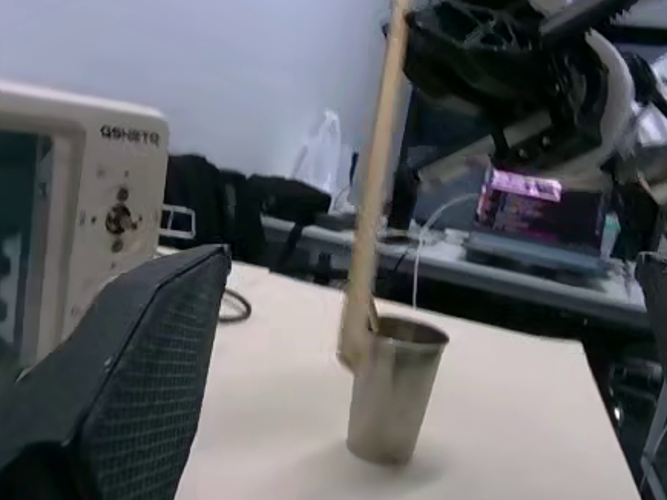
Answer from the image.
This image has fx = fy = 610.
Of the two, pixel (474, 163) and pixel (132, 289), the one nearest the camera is pixel (132, 289).
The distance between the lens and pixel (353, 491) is 37 cm.
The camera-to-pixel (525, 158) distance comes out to 27 cm.
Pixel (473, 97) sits 25 cm from the camera.
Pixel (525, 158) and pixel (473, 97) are 4 cm apart.
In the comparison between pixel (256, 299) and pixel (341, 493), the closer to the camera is pixel (341, 493).
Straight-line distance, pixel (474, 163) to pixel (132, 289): 23 cm.
